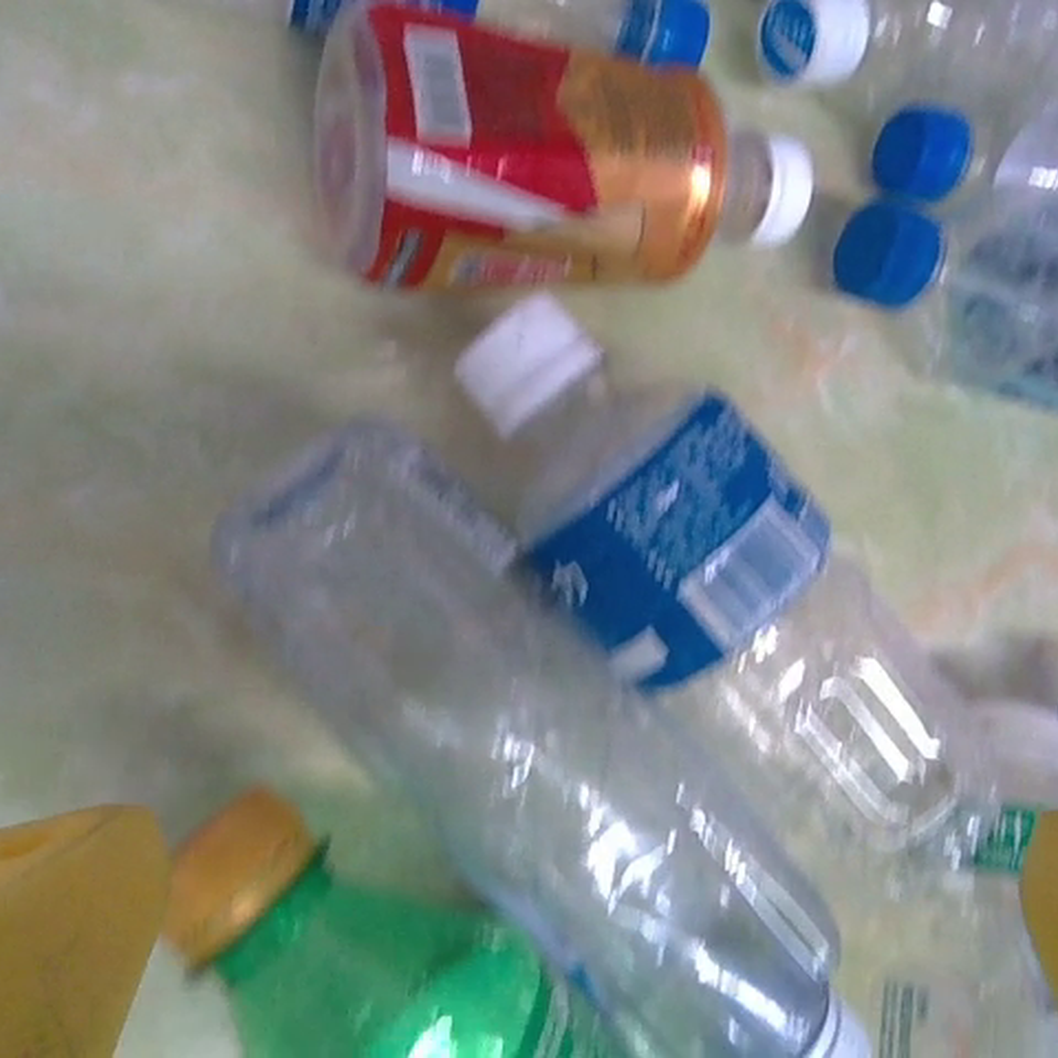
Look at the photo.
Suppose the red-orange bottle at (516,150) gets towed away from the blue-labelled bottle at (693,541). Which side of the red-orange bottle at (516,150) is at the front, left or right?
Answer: left
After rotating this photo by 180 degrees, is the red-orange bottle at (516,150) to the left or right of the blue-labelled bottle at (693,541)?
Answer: right
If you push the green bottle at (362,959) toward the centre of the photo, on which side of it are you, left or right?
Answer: left
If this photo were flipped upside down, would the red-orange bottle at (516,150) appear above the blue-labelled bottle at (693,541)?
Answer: no
